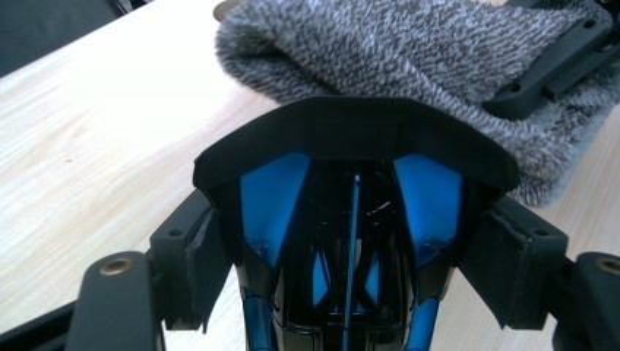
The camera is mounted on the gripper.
How far is the cloth near column 408, row 59 from me, looking through this camera? Use a full sentence.
Answer:
The estimated depth of the cloth near column 408, row 59 from the camera is 11.0cm.
Tell me: the point at column 601, row 94 or the point at column 157, row 204, which is nearer the camera? Use a full sentence.
Answer:
Between the point at column 601, row 94 and the point at column 157, row 204, the lens is nearest to the point at column 601, row 94.
Need to know how much deeper the point at column 573, row 40 is than the point at column 224, row 145. Use a full sentence.
Answer:
Behind the point at column 224, row 145, at a greater camera distance, sits the point at column 573, row 40, by 3.6cm.
Which of these two is further from the camera: the point at column 161, row 46, the point at column 144, row 242? Use a full sentence.
Answer:
Of the point at column 161, row 46 and the point at column 144, row 242, the more remote from the camera is the point at column 161, row 46.
How far off is the point at column 144, row 242 from the cloth near column 408, row 59? Use a full sentence.
Answer:
Measured point to point, the cloth near column 408, row 59 and the point at column 144, row 242 are 20.6cm apart.
